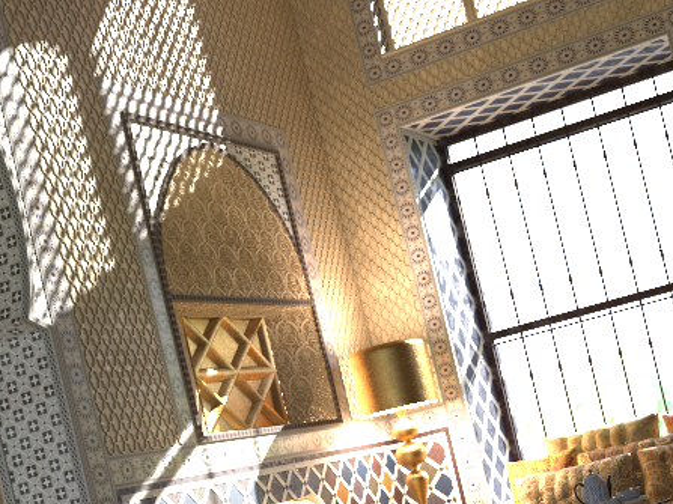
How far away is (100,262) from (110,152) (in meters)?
1.00

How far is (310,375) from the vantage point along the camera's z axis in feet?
41.2

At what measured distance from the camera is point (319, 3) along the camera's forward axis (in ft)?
46.5

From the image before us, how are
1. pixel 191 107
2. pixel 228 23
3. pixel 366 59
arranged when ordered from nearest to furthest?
pixel 191 107 → pixel 228 23 → pixel 366 59

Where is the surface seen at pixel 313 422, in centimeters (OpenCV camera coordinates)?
(-21, 154, 1210)

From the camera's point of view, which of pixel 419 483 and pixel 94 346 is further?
pixel 419 483

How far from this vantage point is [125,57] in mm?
11189

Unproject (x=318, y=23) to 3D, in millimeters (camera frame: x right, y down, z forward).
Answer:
(-163, -2308, 14156)

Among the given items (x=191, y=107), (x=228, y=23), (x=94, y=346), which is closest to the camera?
(x=94, y=346)

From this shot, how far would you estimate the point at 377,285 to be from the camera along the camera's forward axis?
1371cm

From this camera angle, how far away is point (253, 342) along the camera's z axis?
482 inches

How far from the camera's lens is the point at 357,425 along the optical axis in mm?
12898

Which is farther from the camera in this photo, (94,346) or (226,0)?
(226,0)

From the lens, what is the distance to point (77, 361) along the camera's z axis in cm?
944

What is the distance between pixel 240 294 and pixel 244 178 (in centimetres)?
122

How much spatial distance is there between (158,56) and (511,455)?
548cm

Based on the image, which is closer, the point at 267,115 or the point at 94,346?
the point at 94,346

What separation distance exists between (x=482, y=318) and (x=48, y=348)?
605 cm

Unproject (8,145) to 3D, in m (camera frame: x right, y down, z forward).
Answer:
(-2.22, -0.70, 9.53)

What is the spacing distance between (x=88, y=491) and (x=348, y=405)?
4.21 m

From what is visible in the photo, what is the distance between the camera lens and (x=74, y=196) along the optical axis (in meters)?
10.0

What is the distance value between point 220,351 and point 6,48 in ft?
10.4

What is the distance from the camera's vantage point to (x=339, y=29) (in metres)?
14.0
